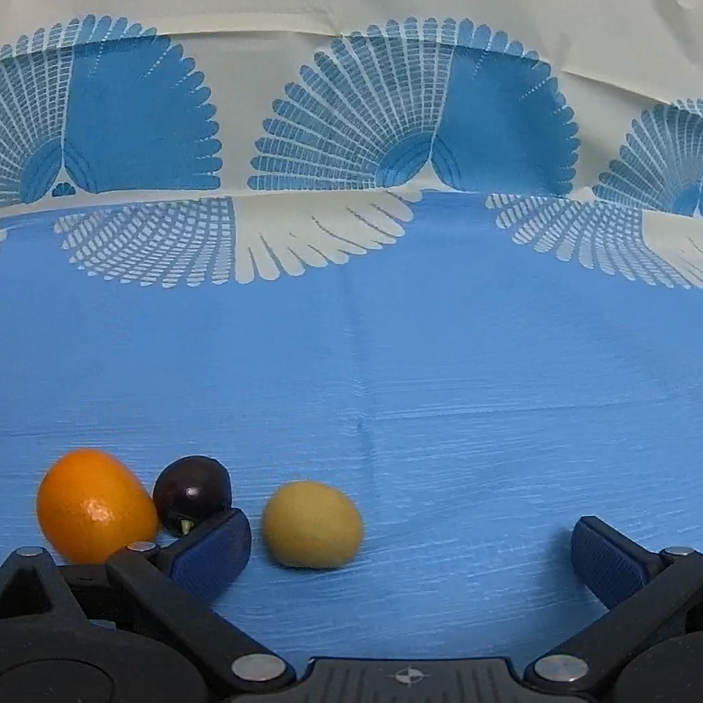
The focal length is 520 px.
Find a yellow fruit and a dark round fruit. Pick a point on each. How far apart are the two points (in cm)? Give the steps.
Yellow fruit: at (314, 523), depth: about 13.2 cm
Dark round fruit: at (193, 492), depth: about 12.6 cm
Gap in the image plane: about 3.3 cm
Depth gap = 13.2 - 12.6 = 0.6 cm
Straight-line distance = sqrt(gap in the image plane^2 + depth gap^2) = sqrt(3.3^2 + 0.6^2) = 3.4 cm
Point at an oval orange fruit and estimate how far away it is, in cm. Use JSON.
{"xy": [97, 508], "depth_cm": 11.5}
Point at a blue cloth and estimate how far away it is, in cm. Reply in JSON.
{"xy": [554, 419], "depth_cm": 19.7}
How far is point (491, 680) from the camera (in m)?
0.06
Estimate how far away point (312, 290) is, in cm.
25.6
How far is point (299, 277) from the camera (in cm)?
26.4
